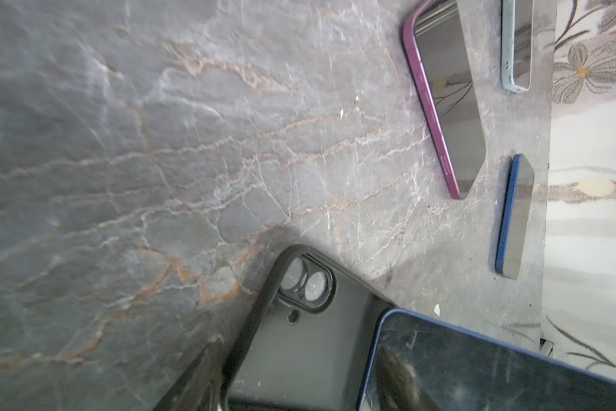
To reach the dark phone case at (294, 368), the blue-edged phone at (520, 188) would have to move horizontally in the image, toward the left.
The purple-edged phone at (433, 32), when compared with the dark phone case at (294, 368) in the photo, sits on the right.
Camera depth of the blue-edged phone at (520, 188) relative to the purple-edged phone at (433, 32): farther.
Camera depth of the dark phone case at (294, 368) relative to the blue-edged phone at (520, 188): closer.
